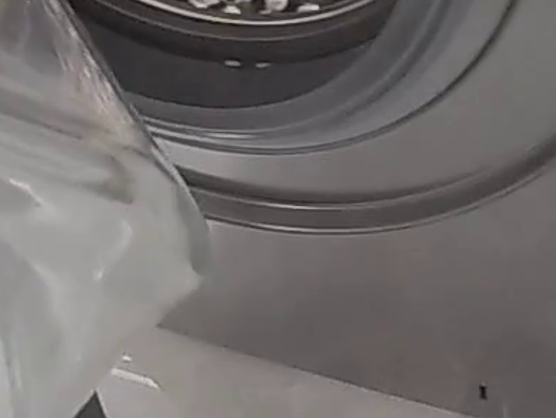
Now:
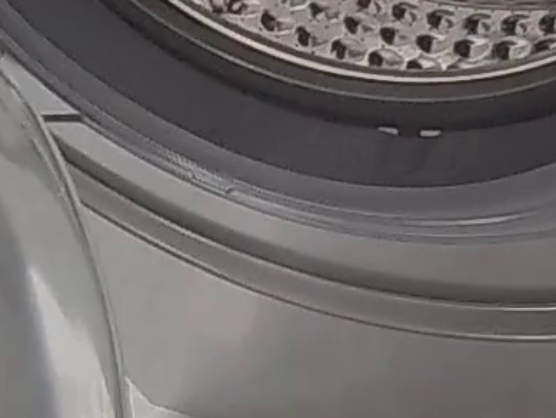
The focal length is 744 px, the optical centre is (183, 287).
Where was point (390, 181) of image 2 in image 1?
[218, 103]
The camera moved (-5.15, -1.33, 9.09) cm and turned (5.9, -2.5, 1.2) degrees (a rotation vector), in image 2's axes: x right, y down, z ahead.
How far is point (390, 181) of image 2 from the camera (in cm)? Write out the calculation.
In image 1: (218, 103)
Lens distortion: too large to triangulate
Depth by eye ≈ 29.8 cm
